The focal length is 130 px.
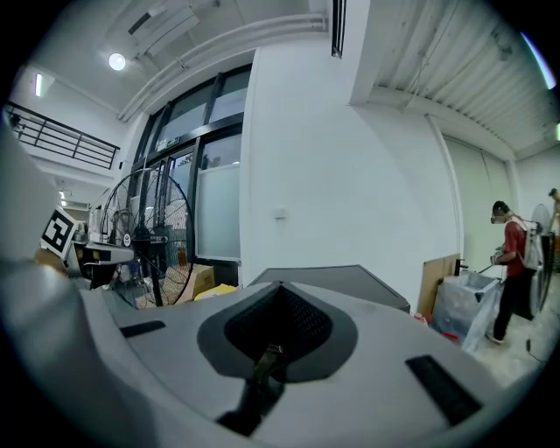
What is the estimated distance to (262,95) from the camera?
130.5cm

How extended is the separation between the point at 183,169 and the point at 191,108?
1615 mm

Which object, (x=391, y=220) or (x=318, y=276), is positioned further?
(x=391, y=220)

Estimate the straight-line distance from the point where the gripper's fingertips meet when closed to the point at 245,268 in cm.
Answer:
116.9

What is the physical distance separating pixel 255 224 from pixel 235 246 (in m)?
0.58

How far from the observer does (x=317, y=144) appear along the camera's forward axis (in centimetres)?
114.0

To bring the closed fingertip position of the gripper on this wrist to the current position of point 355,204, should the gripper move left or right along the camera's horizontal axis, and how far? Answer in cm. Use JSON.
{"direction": "right", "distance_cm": 63.6}

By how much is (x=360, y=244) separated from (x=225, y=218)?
1526 millimetres

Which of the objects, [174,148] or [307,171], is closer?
[307,171]

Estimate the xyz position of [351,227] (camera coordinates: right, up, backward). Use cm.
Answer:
(58.1, -7.3, -103.8)

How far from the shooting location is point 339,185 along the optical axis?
107.9 centimetres

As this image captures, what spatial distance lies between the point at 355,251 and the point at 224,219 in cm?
151.2

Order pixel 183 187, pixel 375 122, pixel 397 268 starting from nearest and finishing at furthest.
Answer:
pixel 397 268
pixel 375 122
pixel 183 187

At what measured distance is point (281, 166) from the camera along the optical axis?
1183 mm

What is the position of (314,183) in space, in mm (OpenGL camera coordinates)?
(285, 313, -1119)

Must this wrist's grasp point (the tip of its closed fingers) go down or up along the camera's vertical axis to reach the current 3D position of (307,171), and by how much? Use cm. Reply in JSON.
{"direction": "up", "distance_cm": 48.4}

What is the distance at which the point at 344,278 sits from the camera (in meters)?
0.57

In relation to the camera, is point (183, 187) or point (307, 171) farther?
point (183, 187)

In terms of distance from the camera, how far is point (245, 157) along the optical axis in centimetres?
125.3

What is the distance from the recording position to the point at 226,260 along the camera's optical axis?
5.211 feet

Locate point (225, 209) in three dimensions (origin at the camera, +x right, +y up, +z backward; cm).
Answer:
(-72.8, 12.5, -163.2)

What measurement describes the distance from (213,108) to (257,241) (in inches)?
104.25

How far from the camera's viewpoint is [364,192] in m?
1.04

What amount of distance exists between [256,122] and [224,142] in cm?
79.6

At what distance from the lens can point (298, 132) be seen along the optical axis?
3.872 feet

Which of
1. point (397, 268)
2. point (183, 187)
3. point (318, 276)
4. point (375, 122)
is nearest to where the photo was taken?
point (318, 276)

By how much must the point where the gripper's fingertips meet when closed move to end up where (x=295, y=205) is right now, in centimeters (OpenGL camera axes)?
(12.3, 17.4, -102.7)
